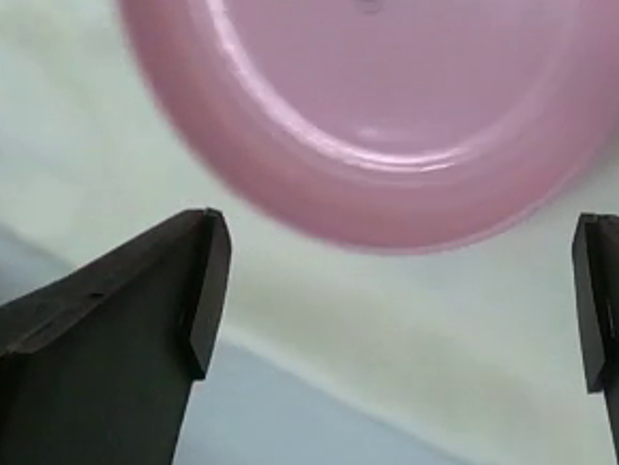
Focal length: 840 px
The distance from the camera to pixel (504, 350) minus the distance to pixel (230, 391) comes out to -4 inches.
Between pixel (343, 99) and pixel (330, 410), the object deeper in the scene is pixel (330, 410).
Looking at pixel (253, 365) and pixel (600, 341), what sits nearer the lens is pixel (600, 341).
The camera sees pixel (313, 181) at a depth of 13 inches.
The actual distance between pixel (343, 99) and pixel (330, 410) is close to 5 inches.
